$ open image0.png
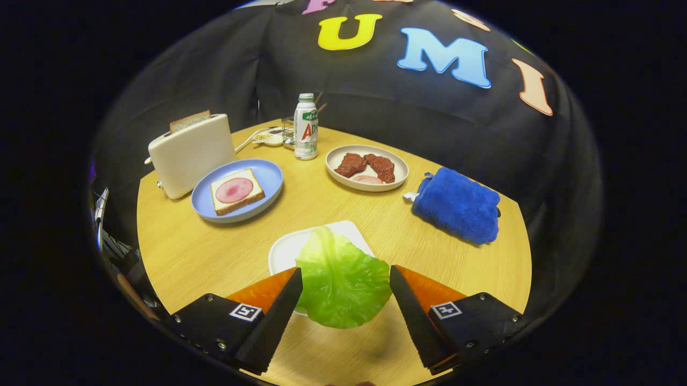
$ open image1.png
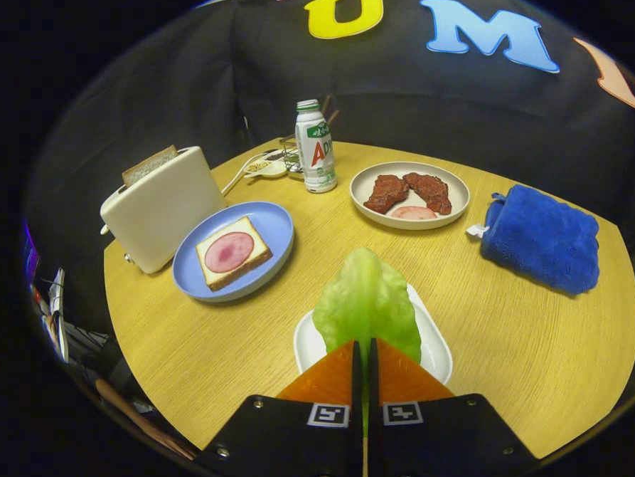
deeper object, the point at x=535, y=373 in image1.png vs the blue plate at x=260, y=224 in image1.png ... The blue plate at x=260, y=224 in image1.png
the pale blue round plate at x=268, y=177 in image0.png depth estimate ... 0.359 meters
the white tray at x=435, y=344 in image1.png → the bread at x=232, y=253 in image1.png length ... 0.286 meters
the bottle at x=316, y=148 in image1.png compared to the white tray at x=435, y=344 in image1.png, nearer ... The white tray
